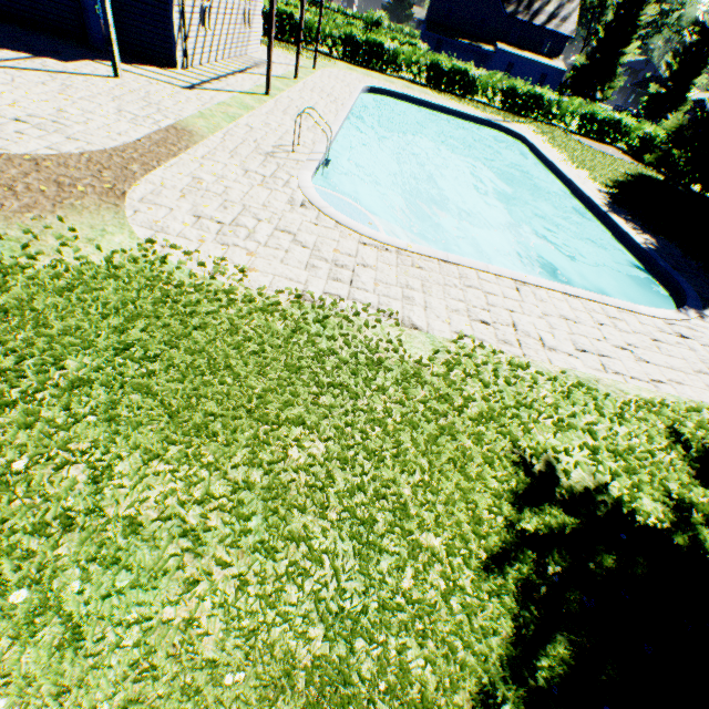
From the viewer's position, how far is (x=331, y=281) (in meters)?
5.49

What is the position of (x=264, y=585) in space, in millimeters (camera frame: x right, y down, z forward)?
(-653, 1671, 2564)

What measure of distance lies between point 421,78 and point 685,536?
33.2m

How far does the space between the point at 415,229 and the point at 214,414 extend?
38.8 feet

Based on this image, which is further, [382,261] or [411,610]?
[382,261]

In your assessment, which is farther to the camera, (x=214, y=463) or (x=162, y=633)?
(x=214, y=463)

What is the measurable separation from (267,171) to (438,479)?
7567 mm

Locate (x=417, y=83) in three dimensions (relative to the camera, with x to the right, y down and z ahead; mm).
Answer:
(4764, -20618, 26984)

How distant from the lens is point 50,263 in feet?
14.3

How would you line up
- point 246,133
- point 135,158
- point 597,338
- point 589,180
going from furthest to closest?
1. point 589,180
2. point 246,133
3. point 135,158
4. point 597,338

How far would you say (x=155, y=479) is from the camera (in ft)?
9.46

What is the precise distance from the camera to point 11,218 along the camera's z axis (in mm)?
4781

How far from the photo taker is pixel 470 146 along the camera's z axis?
2288cm

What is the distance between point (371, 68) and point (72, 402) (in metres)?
32.5

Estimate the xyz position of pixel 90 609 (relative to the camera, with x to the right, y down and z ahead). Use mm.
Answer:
(-1684, 1628, 2260)

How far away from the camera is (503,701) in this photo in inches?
93.8

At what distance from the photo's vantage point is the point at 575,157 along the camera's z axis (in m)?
19.3

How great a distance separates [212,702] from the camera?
2.06m

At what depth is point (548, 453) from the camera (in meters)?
4.07

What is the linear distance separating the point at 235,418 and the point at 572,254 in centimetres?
1485

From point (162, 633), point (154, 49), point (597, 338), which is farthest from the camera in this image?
point (154, 49)

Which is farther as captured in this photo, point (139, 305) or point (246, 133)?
point (246, 133)

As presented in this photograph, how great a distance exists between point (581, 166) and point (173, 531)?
22.4 metres
